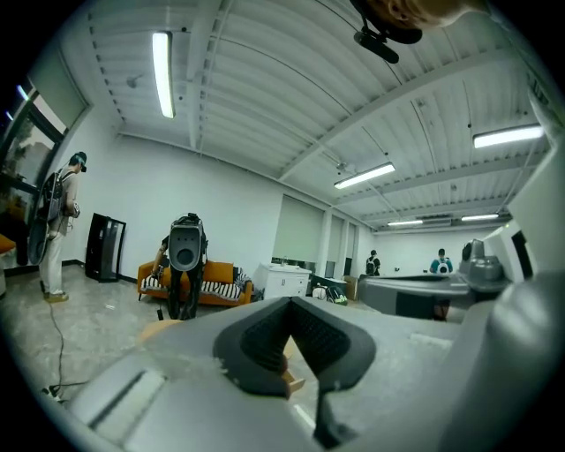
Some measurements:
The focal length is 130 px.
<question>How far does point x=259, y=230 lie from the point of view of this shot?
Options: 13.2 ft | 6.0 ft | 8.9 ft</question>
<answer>8.9 ft</answer>
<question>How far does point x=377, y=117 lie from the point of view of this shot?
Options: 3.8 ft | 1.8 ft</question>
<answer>3.8 ft</answer>
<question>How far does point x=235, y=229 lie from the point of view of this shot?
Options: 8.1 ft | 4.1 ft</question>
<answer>8.1 ft</answer>
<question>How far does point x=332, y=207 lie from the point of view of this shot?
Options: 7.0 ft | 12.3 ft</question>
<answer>12.3 ft</answer>
